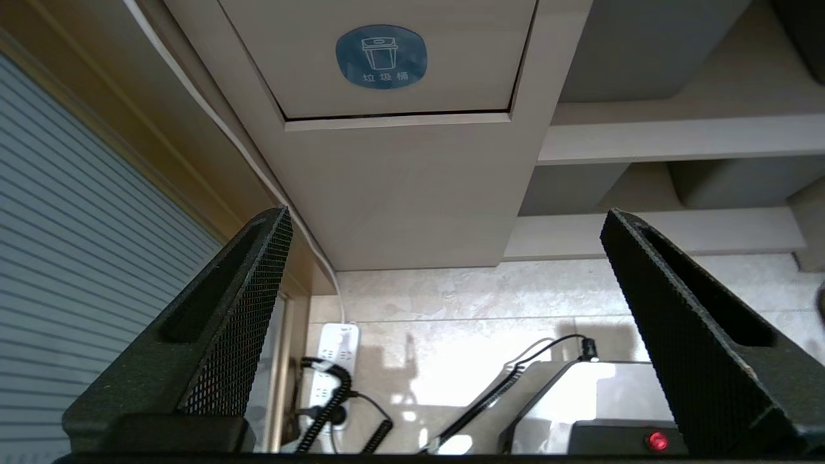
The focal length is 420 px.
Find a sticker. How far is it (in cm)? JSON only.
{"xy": [379, 50], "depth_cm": 44.0}
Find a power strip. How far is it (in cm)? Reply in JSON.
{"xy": [339, 340], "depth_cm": 96.4}
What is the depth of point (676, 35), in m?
0.562
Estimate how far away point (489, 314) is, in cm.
99.8
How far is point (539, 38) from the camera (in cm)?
42.9
